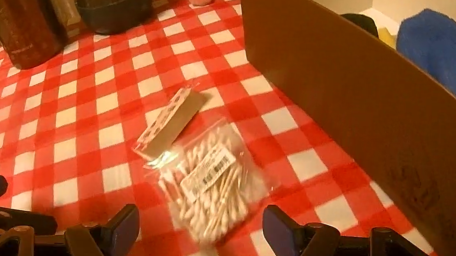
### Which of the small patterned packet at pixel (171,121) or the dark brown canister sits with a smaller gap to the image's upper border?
the dark brown canister

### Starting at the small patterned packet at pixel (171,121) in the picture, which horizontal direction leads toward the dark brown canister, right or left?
left

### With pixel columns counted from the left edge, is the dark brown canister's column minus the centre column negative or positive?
negative

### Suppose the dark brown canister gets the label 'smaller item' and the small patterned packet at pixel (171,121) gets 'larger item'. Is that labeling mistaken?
yes

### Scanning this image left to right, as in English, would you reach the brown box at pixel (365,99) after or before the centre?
after

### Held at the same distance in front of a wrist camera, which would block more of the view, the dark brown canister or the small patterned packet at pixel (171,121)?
the dark brown canister

